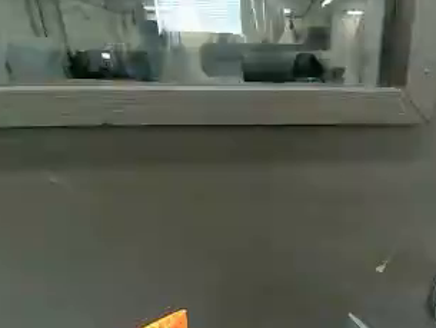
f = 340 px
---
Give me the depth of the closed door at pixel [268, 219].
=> It's roughly 0.241 m from the lens.
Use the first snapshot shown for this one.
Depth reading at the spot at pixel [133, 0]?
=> That's 0.240 m.
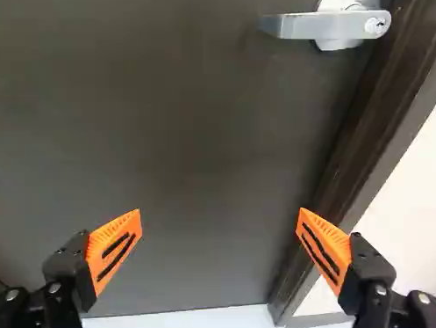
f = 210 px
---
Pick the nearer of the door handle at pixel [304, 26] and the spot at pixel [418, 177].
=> That's the door handle at pixel [304, 26].
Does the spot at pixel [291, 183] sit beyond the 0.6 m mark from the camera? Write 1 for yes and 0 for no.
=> 0
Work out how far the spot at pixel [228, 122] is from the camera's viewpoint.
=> It's 0.354 m away.
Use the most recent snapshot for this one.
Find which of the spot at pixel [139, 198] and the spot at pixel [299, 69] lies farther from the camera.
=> Looks like the spot at pixel [139, 198].
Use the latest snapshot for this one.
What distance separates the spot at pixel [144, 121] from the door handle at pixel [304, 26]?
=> They're about 0.253 m apart.
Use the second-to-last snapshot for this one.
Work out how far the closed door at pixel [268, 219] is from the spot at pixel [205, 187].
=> 0.048 m
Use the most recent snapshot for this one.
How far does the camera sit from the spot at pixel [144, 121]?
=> I'd say 0.339 m.
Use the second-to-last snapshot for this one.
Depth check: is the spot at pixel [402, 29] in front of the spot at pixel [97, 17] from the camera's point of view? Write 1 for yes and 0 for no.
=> 1
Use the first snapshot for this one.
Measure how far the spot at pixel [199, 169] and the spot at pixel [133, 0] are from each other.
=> It comes to 0.101 m.
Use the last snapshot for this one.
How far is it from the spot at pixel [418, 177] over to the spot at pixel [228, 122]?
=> Roughly 0.363 m in a straight line.
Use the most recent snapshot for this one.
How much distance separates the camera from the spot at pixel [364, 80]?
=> It's about 0.320 m away.
